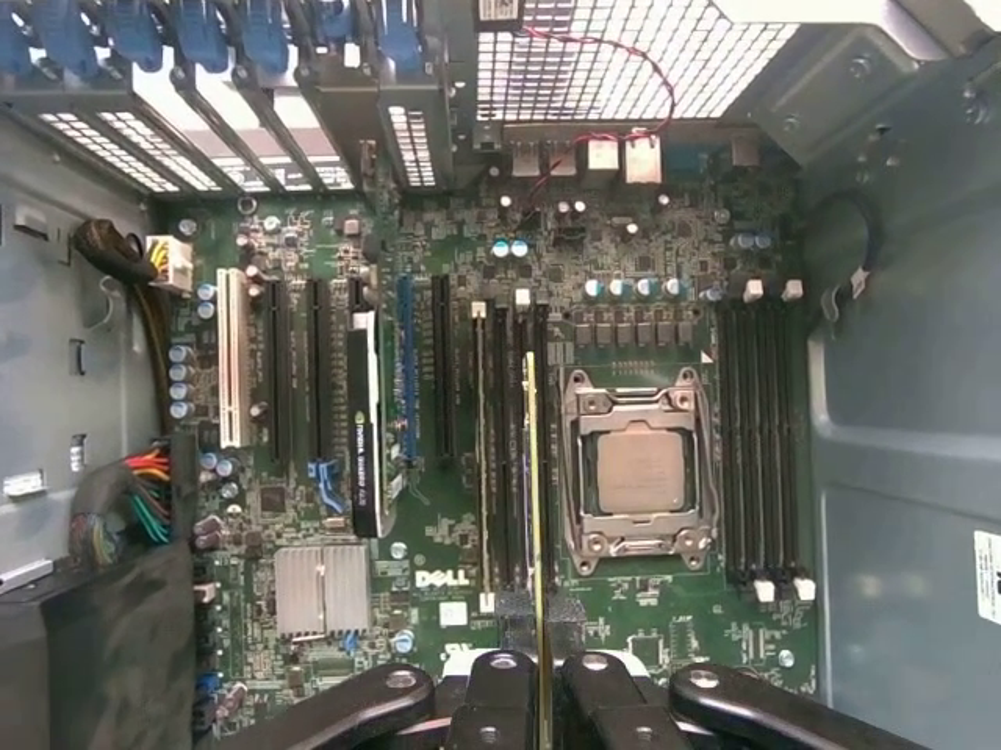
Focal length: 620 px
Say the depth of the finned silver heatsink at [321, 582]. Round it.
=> 30 cm
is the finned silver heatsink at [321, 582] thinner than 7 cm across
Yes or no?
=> Yes
